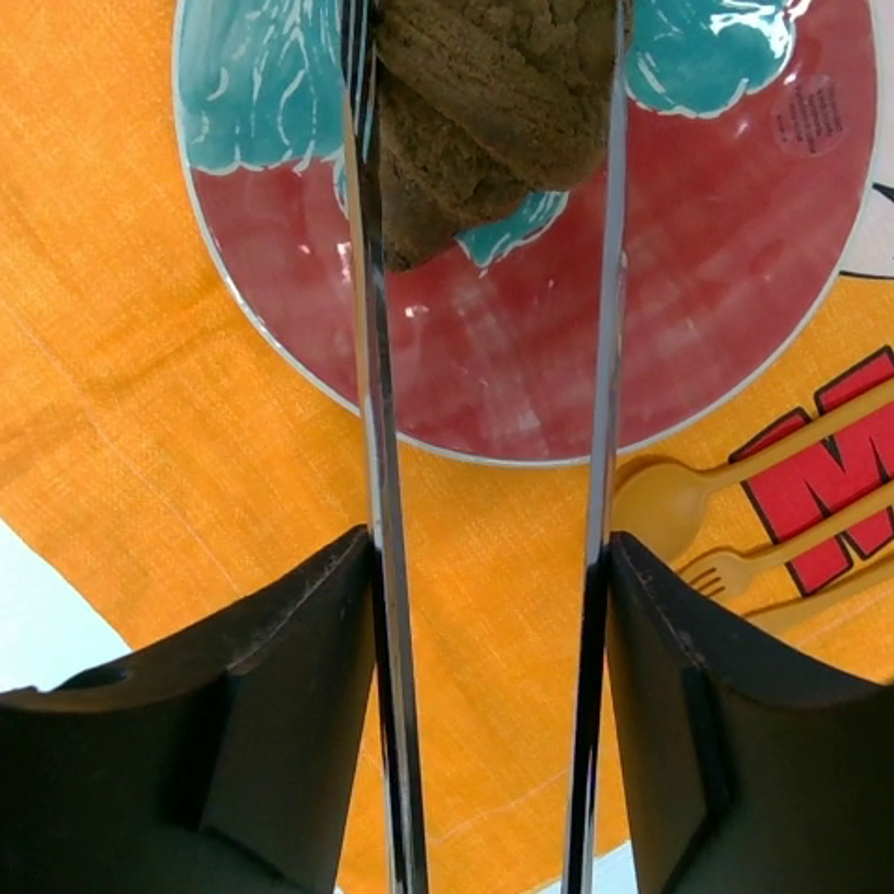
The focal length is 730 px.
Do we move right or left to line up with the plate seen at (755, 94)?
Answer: right
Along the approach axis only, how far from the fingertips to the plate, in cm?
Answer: 16.1 cm
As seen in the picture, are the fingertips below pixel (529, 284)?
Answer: yep
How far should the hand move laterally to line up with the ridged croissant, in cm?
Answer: left: 0.2 cm
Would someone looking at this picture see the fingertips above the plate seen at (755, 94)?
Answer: nope
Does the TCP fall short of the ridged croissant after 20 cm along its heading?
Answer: nope
